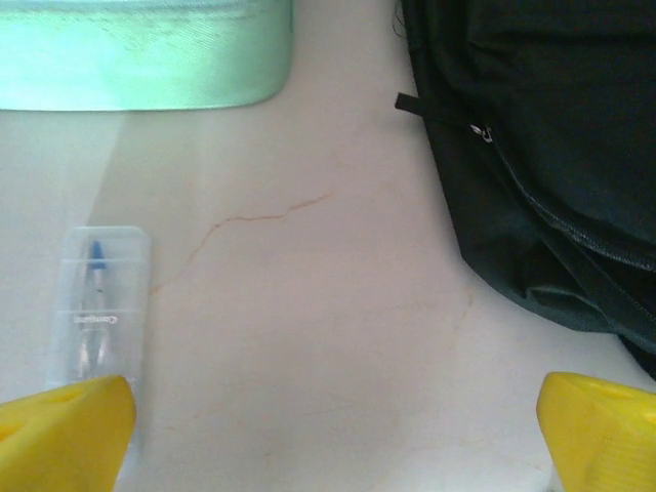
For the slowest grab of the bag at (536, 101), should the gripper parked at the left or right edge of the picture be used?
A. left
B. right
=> A.
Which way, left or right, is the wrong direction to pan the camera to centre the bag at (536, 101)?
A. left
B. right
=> A.
